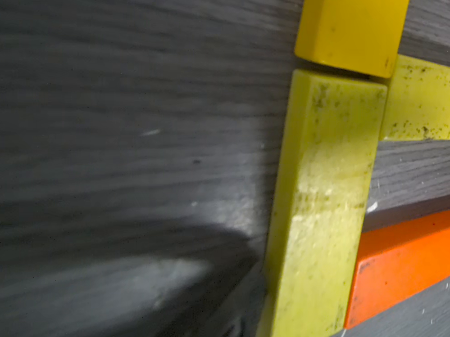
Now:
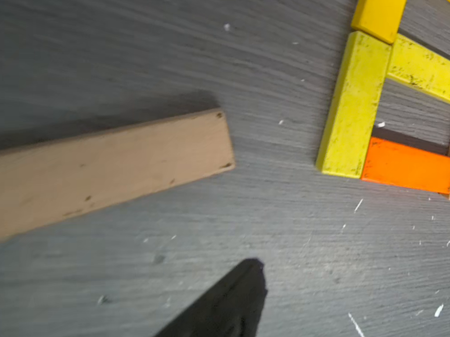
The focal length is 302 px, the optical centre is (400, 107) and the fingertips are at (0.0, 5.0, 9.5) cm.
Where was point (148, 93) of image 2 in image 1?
out of view
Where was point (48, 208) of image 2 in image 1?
out of view
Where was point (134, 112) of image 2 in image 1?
out of view
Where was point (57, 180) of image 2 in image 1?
out of view
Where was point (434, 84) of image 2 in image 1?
out of view
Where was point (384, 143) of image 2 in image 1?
[379, 257]
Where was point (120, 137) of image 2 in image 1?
out of view
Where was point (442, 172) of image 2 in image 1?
out of view
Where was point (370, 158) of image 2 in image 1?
[357, 292]
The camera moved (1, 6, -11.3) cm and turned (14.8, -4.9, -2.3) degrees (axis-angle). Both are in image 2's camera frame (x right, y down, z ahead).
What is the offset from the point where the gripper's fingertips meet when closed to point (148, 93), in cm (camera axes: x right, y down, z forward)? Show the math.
In image 1: out of view, so can't triangulate
Estimated depth ~ 14.9 cm
Right of the camera = (x - centre x) * depth / focal length = (148 - 400) * 14.9 / 302 = -12.4 cm
Down from the camera = (y - centre y) * depth / focal length = (93 - 107) * 14.9 / 302 = -0.7 cm
Offset = (right, down, depth) - fingertips = (-12.4, -0.7, 14.9) - (0.0, 5.0, 9.5) = (-12.4, -5.7, 5.4) cm
Between the fingers? no
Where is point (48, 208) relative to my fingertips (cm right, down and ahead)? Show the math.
In image 1: out of view, so can't triangulate
Estimated depth ~ 12.2 cm
Right of the camera ~ -14.3 cm
Down from the camera ~ 3.9 cm
Offset = (right, down, depth) - fingertips = (-14.3, 3.9, 12.2) - (0.0, 5.0, 9.5) = (-14.3, -1.1, 2.7) cm
Between the fingers? no
